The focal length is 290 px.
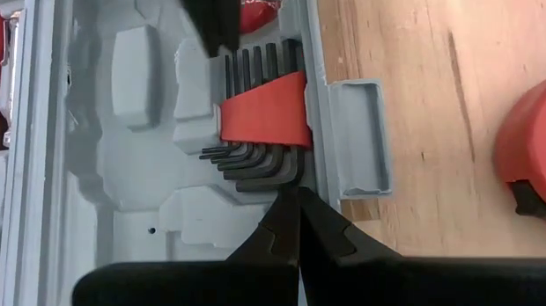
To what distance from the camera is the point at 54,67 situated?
0.420 ft

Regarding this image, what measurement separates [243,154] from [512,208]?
0.325 feet

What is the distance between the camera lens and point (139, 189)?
124mm

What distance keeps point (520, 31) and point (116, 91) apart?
6.41 inches

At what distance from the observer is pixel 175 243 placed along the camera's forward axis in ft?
0.38

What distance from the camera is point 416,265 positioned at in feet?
0.12

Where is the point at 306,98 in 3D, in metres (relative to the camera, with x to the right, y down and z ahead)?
(0.012, -0.019, 0.102)

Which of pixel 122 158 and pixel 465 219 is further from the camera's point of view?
pixel 122 158

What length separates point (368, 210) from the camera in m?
0.11

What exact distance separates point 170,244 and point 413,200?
0.10 m

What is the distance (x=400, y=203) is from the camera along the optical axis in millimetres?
109

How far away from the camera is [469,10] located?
0.11 metres

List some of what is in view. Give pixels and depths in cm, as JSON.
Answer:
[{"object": "hex keys", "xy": [247, 59], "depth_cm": 11.5}, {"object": "red holder", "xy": [259, 108], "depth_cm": 10.6}]

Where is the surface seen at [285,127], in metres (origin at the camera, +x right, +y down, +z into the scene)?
(0.005, -0.009, 0.103)

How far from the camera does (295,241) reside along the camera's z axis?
0.220 feet

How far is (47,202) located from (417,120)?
15.4 centimetres
